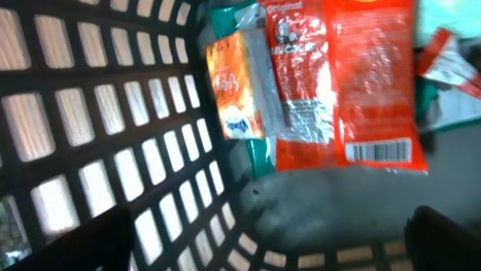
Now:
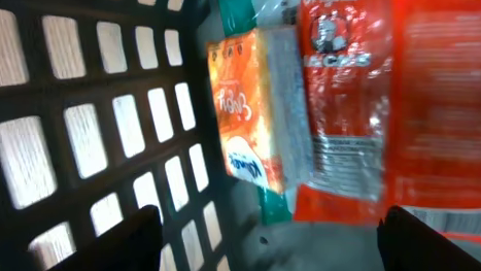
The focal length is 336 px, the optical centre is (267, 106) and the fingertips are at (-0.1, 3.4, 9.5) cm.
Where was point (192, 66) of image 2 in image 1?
[193, 63]
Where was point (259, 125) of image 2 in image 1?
[244, 93]
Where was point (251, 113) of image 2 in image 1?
[239, 86]
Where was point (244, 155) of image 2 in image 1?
[236, 116]
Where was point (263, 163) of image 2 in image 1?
[248, 118]
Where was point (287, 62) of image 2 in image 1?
[260, 52]
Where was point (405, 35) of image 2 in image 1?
[333, 28]
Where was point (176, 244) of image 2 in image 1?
[192, 183]
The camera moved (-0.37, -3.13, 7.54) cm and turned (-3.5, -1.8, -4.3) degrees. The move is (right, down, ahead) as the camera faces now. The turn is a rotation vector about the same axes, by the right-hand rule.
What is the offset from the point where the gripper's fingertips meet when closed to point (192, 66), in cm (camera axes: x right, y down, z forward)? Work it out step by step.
Same point in image 1: (193, 63)
Lens distortion: small
Without the rotation = (193, 63) rotated by (3.5, 1.8, 4.3) degrees = (207, 37)
Parallax in y = 37 - 66 = -29 px
Pixels from centre = 37 - 106 = -69 px
Depth = (focal length * move down - pixels from centre * move ahead) / parallax = (336 * (-3.13) - (-69) * 7.54) / (-29) = (-1051.68 - (-520.26)) / (-29) = -531.42 / (-29) = 18.3 cm
Right of the camera = (x - centre x) * depth / focal length = (192 - 267) * 18.3 / 336 = -4.1 cm
Down from the camera = (y - centre y) * depth / focal length = (66 - 106) * 18.3 / 336 = -2.2 cm
Offset = (right, down, depth) - fingertips = (-4.1, -2.2, 18.3) - (-0.1, 3.4, 9.5) = (-4.0, -5.6, 8.8) cm
If I closed now, would that point be between the fingertips? no
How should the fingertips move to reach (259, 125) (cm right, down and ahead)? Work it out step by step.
Same point in image 1: (244, 93)
Lens distortion: small
Without the rotation = (244, 93) rotated by (3.5, 1.8, 4.3) degrees = (256, 71)
Parallax in y = 71 - 125 = -54 px
Pixels from centre = 71 - 106 = -35 px
Depth = (focal length * move down - pixels from centre * move ahead) / parallax = (336 * (-3.13) - (-35) * 7.54) / (-54) = (-1051.68 - (-263.9)) / (-54) = -787.78 / (-54) = 14.6 cm
Right of the camera = (x - centre x) * depth / focal length = (259 - 267) * 14.6 / 336 = -0.3 cm
Down from the camera = (y - centre y) * depth / focal length = (125 - 106) * 14.6 / 336 = 0.8 cm
Offset = (right, down, depth) - fingertips = (-0.3, 0.8, 14.6) - (-0.1, 3.4, 9.5) = (-0.2, -2.6, 5.1) cm
If I closed now, would that point be between the fingertips? no
